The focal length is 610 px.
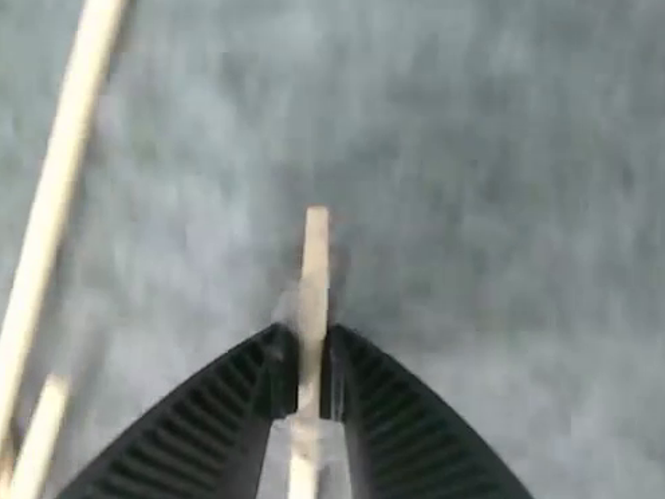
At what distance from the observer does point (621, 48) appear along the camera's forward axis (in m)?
0.118

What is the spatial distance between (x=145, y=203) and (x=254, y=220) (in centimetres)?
2.5

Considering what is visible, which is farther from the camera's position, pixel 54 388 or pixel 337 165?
pixel 54 388

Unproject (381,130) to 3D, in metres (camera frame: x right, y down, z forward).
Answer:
(0.010, -0.025, 0.128)

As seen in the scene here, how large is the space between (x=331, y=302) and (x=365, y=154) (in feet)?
0.113

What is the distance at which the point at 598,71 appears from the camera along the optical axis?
120mm

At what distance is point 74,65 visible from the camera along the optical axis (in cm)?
13.1

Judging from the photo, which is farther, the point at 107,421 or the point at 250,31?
the point at 107,421

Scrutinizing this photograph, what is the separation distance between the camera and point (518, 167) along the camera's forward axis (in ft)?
0.415

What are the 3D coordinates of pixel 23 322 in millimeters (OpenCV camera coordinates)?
(-74, 18, 147)

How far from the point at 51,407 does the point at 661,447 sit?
0.472 ft

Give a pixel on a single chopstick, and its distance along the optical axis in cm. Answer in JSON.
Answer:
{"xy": [315, 247], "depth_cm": 13.0}

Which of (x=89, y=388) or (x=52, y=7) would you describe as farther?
(x=89, y=388)

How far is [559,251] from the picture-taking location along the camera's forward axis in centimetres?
13.0

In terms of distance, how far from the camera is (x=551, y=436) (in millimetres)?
142

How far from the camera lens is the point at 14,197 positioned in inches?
5.59

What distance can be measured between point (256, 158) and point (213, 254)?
24mm

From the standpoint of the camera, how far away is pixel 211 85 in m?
0.129
